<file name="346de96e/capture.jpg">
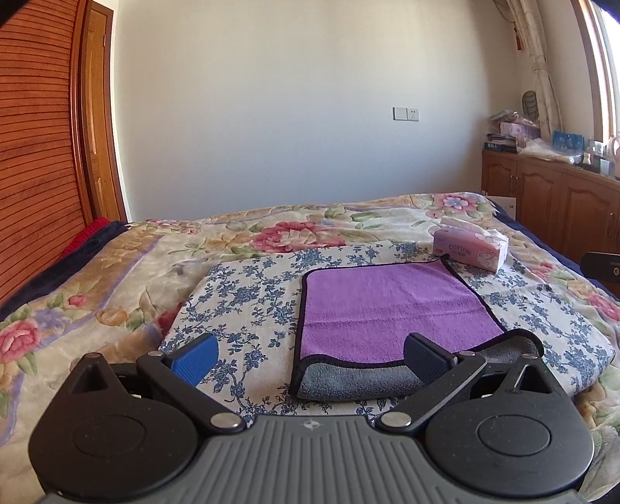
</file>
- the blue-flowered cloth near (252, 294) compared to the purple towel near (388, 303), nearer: The purple towel.
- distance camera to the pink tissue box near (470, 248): 51.5 cm.
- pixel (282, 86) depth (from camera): 145.2 cm.
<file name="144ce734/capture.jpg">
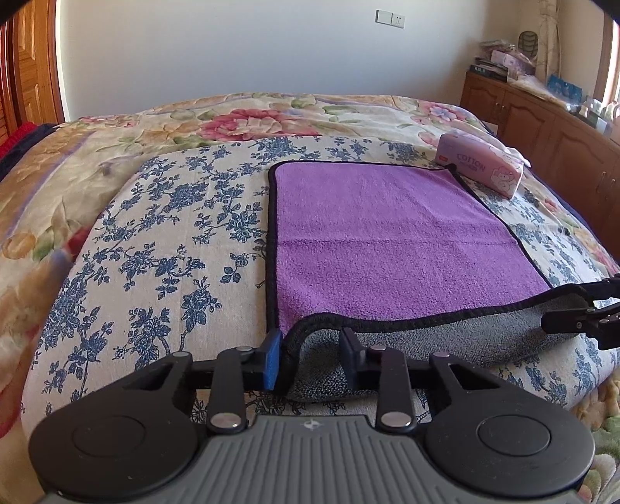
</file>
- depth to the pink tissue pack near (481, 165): 38.9 cm.
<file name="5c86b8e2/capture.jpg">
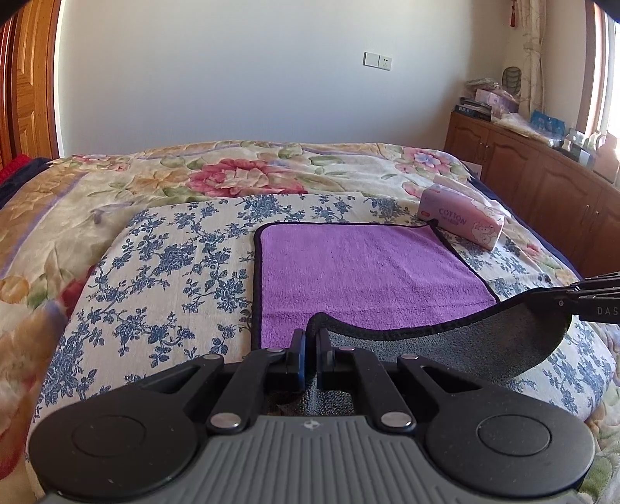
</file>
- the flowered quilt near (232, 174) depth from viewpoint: 63.6 cm.
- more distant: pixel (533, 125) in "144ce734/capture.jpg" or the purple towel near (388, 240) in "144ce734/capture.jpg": Pixel (533, 125) in "144ce734/capture.jpg".
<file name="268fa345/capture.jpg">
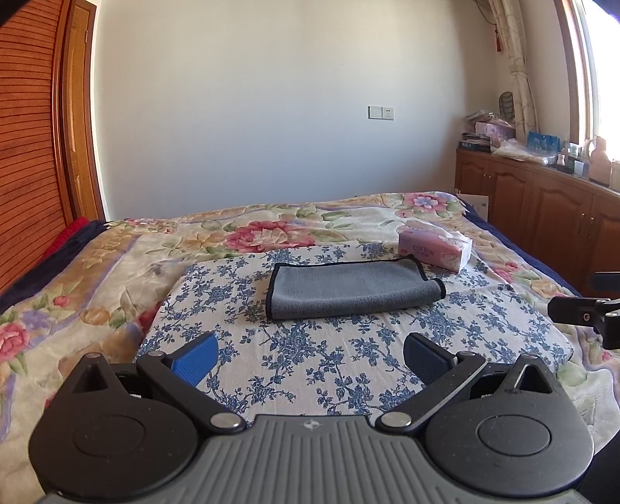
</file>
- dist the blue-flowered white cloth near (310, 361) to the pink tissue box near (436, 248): 37.5 cm.
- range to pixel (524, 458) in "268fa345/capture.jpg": 3.8 cm.
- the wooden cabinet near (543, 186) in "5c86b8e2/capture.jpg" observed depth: 97.8 cm.
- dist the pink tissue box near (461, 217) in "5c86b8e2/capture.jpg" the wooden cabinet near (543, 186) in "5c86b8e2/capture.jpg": 102.6 cm.
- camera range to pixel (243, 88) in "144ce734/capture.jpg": 129.9 cm.
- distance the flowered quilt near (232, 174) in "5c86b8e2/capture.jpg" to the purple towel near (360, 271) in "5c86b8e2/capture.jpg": 45.1 cm.
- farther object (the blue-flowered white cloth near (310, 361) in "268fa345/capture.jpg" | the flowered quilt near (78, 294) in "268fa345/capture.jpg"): The flowered quilt.
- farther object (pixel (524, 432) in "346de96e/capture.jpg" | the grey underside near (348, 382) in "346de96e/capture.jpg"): The grey underside near (348, 382) in "346de96e/capture.jpg".
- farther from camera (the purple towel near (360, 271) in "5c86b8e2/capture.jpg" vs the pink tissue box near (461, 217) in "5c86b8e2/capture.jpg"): The pink tissue box.
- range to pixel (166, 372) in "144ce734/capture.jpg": 8.5 cm.
